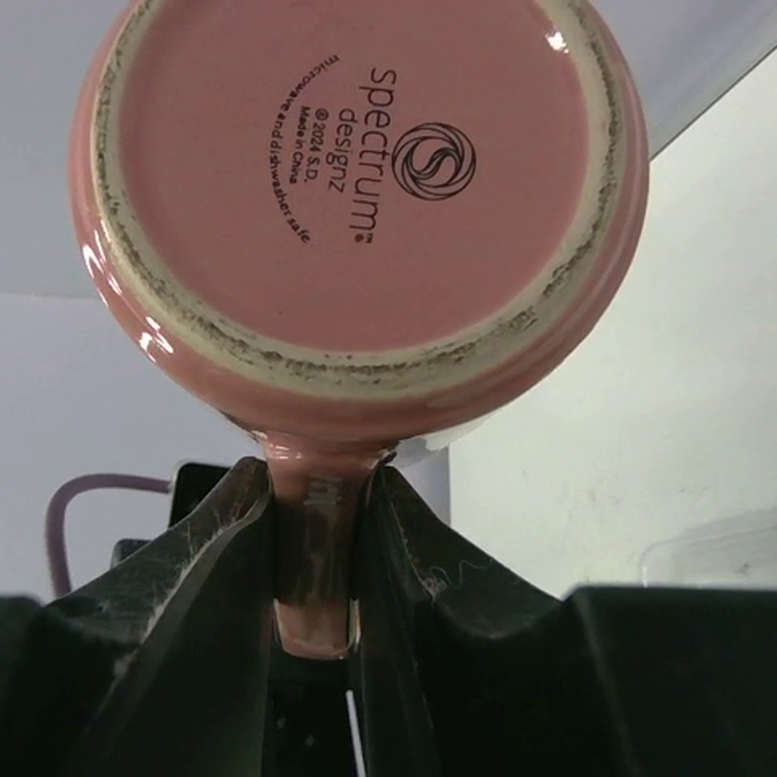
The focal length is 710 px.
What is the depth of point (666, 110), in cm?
48.0
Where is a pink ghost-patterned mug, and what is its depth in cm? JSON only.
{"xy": [358, 162], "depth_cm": 9.7}
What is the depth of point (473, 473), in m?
0.771
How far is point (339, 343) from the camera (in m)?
0.093
